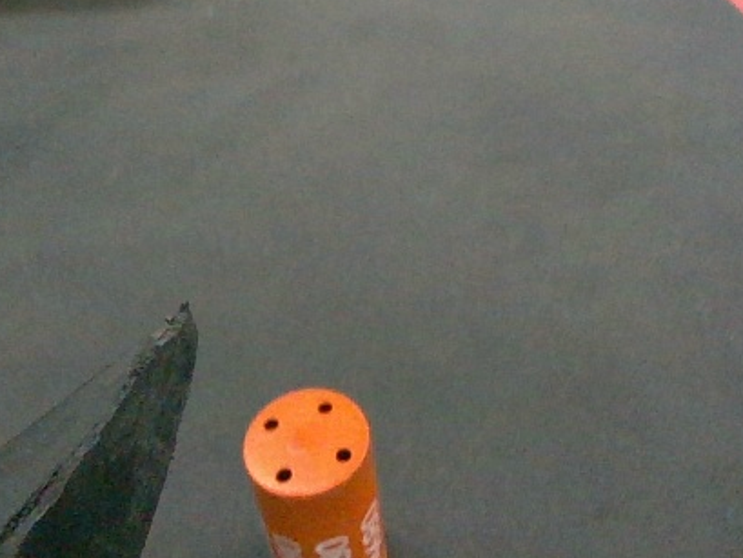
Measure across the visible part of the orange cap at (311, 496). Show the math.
True span ~ 4.1 cm
Edges: (259, 504), (376, 488)
Span in pixels = sqrt((376 - 259)**2 + (504 - 488)**2) = 118 px
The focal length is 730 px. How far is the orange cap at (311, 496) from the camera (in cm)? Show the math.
Depth = focal length * true span / span in pixels = 730 * 4.1 / 118 = 25.4 cm
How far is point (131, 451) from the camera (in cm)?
8.3
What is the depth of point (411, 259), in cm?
47.5
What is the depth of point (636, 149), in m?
0.587
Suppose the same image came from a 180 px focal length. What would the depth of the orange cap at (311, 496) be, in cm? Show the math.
Depth = focal length * true span / span in pixels = 180 * 4.1 / 118 = 6.3 cm
